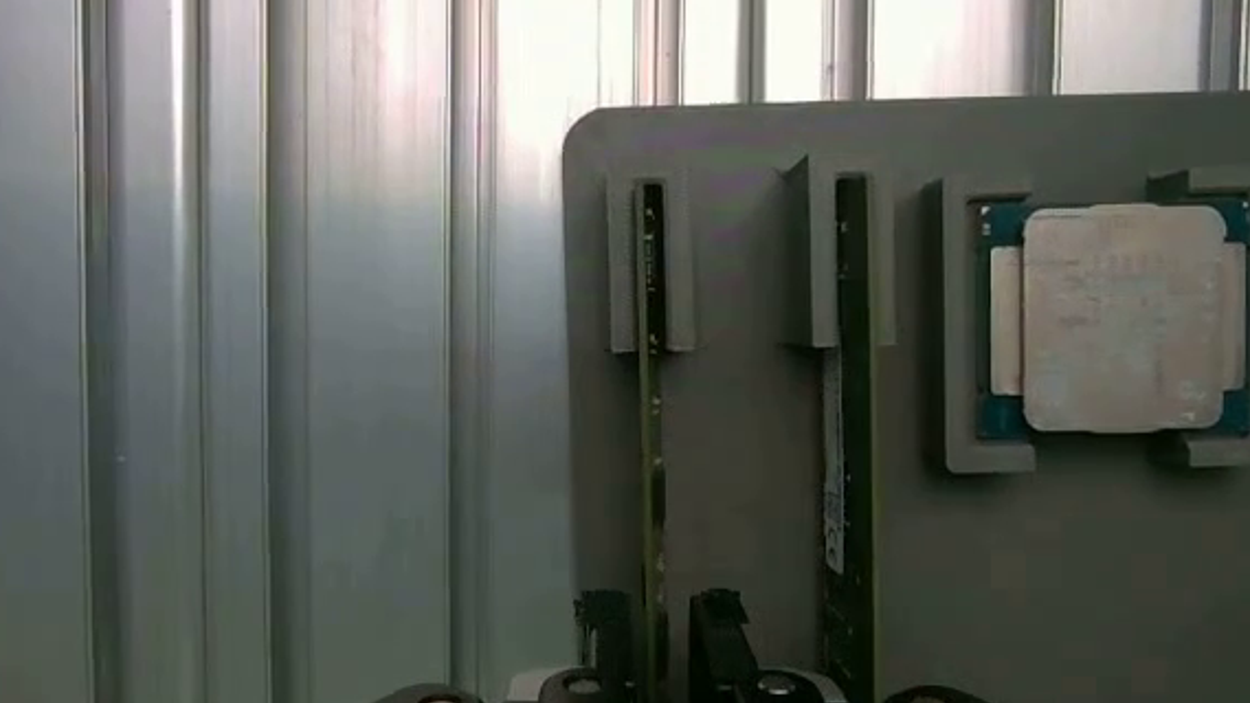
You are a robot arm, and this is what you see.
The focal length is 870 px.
- Relative to the grey holder near <737, 473>, where is the processor chip near <1121, 317> along the camera's left/right, up/down and forward/back axes? Report lengths in cm. Use signs: + is left and up and forward. Format: JSON
- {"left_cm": -7.1, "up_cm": 3.1, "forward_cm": -1.5}
- To reach the ram, which way would the processor chip need to slide across the image, right or left? Format: JSON
- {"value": "left"}
- Is the processor chip too wide for a 3 cm grip? Format: JSON
- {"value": true}
